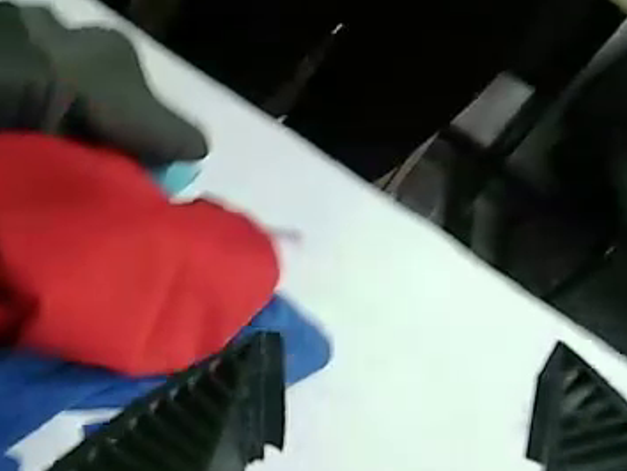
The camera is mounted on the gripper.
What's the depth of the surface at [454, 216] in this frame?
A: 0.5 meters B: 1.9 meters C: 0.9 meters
B: 1.9 meters
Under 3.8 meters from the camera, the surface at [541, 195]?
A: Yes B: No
A: Yes
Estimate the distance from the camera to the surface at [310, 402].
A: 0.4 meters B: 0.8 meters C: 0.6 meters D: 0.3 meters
A: 0.4 meters
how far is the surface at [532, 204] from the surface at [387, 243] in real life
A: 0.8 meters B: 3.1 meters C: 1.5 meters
C: 1.5 meters
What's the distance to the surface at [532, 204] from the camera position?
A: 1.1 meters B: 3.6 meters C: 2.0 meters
C: 2.0 meters
